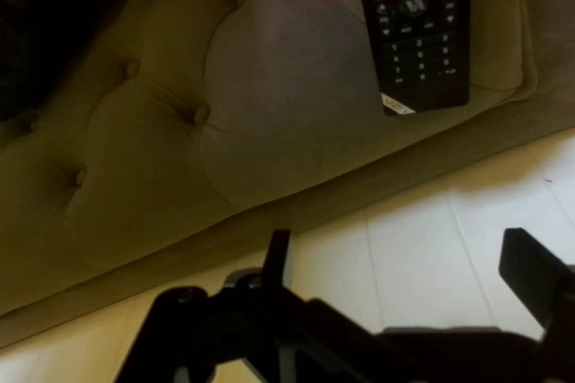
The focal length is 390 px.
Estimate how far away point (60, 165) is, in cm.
42.0
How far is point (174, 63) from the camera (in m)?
0.382
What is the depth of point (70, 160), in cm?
41.9
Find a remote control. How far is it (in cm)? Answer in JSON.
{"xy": [422, 58], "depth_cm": 22.7}
